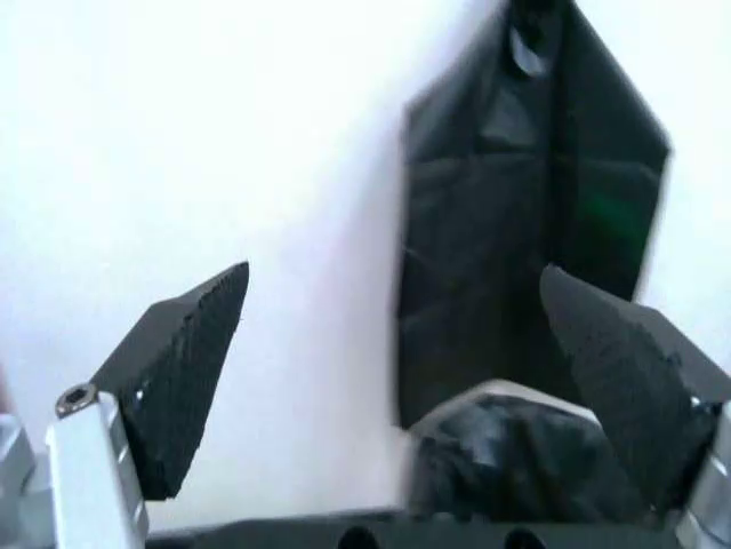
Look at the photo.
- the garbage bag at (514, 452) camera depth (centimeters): 37.3
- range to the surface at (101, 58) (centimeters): 35.0
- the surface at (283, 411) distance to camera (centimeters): 48.4
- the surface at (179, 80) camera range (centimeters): 36.3
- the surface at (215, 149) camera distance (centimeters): 38.5
